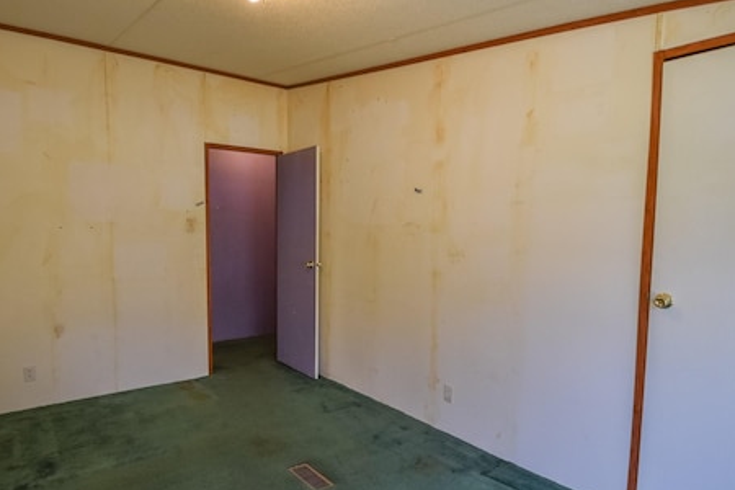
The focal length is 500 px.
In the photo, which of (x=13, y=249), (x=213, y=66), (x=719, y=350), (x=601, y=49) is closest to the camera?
(x=719, y=350)

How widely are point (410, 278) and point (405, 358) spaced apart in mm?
596

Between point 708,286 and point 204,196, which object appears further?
point 204,196

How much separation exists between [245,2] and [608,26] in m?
1.87

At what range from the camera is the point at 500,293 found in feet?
10.1

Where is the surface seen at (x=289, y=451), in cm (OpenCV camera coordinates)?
(-48, 127, 299)

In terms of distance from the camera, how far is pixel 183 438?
310 centimetres

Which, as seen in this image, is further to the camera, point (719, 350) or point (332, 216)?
point (332, 216)

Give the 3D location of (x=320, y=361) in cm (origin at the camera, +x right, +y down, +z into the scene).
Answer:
(-43, 106, 445)

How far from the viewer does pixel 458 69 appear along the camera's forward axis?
336 centimetres

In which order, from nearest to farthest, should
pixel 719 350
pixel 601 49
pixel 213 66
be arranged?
1. pixel 719 350
2. pixel 601 49
3. pixel 213 66

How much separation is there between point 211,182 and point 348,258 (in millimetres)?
2294

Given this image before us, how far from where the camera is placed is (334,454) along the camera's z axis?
9.76 feet

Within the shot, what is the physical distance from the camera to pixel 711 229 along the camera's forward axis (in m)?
2.32

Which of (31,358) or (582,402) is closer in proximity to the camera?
(582,402)

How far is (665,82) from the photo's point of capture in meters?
2.47

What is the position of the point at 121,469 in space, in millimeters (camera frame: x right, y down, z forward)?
(-1394, 1272, 2681)

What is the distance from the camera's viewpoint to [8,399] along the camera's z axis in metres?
3.34

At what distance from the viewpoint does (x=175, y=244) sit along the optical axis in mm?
4125

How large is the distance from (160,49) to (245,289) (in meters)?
2.98

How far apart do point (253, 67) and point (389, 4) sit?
1.70 metres

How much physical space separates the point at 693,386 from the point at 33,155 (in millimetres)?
4167

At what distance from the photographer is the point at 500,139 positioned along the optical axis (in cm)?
311
